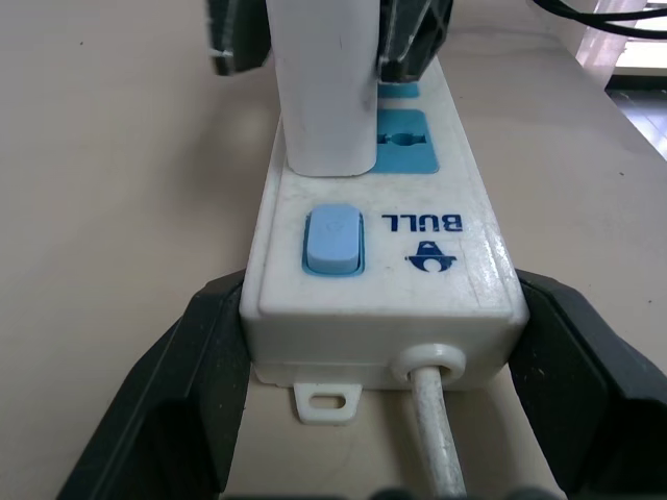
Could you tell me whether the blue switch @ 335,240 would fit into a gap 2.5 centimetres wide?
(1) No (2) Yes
(2)
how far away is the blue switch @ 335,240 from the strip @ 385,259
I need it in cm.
1.1 centimetres.
